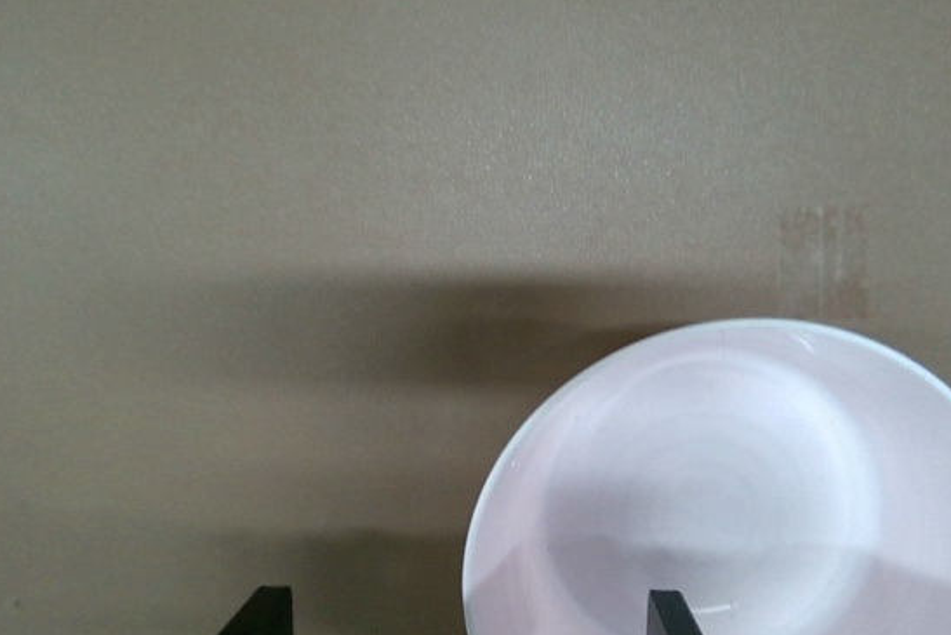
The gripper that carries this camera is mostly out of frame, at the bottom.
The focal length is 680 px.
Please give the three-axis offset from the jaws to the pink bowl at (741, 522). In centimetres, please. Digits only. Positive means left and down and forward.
-7.3, -1.4, 2.3
